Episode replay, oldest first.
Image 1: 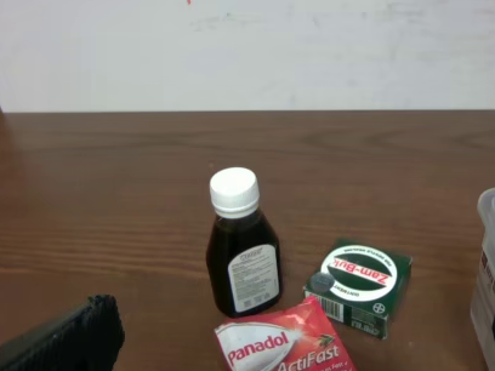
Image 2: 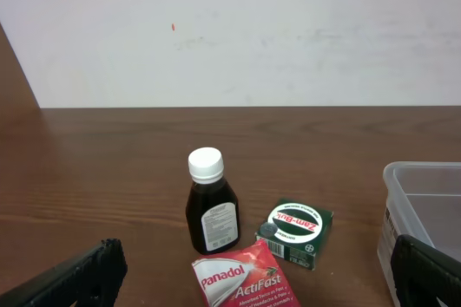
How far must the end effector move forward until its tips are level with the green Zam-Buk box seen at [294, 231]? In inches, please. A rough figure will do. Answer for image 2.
6
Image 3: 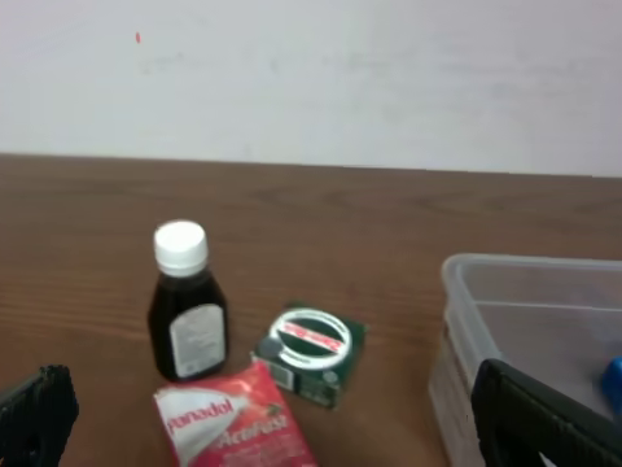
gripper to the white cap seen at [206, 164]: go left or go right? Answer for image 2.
left
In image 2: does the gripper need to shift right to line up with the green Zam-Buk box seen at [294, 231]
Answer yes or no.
Yes
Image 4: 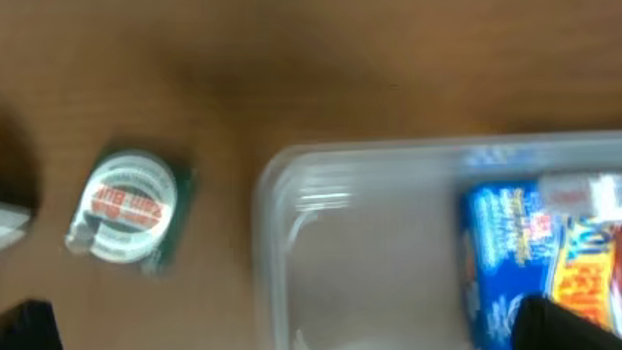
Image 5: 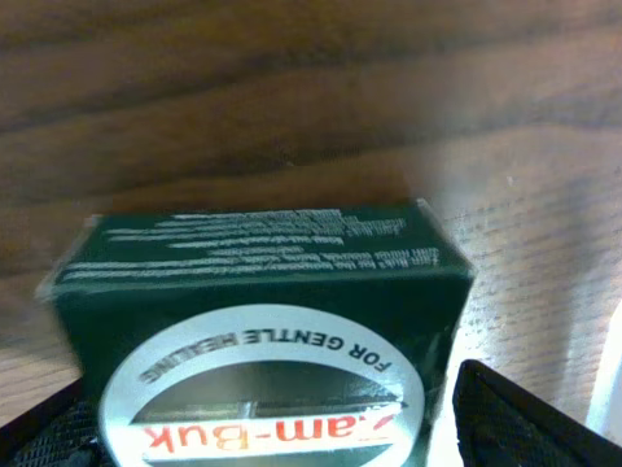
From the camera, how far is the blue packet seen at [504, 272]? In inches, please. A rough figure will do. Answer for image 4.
11
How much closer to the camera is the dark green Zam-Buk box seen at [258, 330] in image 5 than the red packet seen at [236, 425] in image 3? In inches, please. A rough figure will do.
6
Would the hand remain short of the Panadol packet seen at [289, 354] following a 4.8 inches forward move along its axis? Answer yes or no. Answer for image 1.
No
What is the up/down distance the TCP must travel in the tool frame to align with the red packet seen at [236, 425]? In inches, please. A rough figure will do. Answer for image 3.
5 down
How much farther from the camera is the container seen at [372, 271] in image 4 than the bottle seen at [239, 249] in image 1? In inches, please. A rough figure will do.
2
